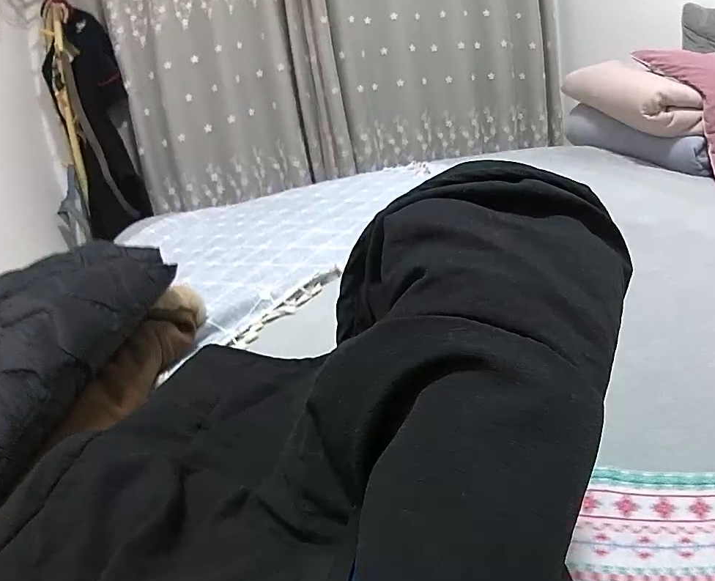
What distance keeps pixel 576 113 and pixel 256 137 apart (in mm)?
1339

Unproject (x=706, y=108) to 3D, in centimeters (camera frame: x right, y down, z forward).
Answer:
(89.7, -58.7, 90.7)

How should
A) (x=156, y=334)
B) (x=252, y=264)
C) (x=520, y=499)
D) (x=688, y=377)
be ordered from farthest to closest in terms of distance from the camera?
(x=252, y=264) → (x=156, y=334) → (x=688, y=377) → (x=520, y=499)

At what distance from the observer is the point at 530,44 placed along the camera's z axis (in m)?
2.04

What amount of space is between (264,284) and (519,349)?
0.56 m

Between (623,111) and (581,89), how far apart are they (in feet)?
0.87

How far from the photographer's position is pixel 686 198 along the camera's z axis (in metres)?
0.77

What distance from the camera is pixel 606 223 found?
14.2 centimetres

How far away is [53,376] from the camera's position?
0.992 ft

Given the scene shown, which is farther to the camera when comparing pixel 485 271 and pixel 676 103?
pixel 676 103

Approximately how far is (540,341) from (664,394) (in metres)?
0.30

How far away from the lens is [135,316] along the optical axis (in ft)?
1.37

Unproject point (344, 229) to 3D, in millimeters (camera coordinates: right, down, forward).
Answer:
(-24, -108, 797)

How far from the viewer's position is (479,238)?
0.395ft

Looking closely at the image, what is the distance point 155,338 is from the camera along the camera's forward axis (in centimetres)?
46.3

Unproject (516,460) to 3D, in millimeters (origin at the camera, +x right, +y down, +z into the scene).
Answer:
(31, 33, 80)

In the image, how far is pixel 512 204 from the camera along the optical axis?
0.14 meters

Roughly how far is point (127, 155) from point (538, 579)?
7.180 feet

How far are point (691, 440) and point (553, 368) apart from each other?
27.2 cm

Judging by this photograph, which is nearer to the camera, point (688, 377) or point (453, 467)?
point (453, 467)

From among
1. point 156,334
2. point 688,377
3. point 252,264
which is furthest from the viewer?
point 252,264

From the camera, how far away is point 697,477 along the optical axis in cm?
22.4

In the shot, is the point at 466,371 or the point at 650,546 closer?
the point at 466,371
